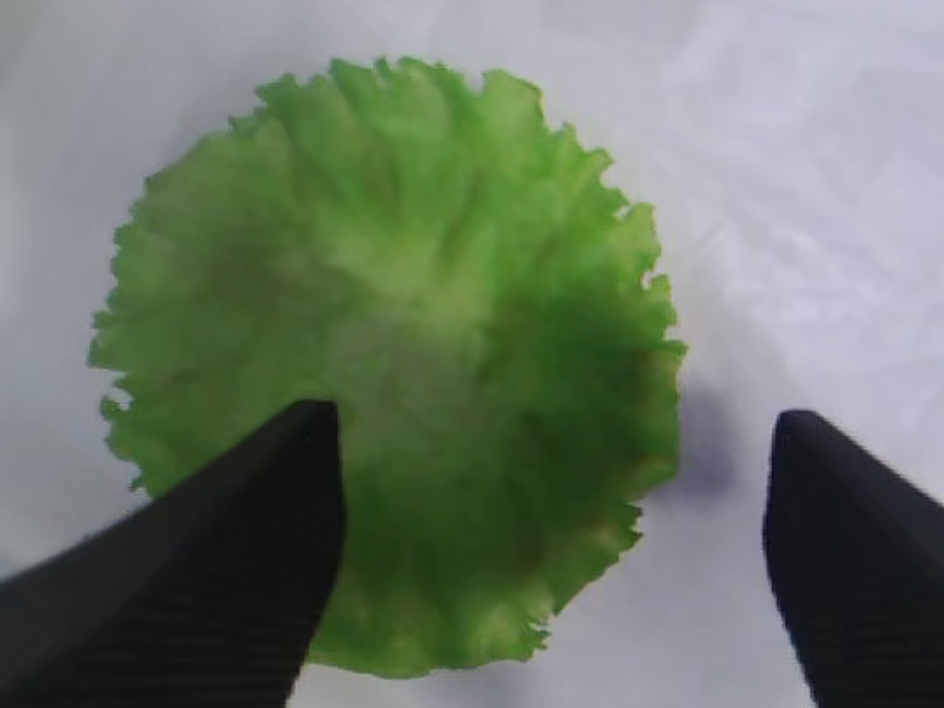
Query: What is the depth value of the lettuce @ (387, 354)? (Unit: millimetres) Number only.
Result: 166
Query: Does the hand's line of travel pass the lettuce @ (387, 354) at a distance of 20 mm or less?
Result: No
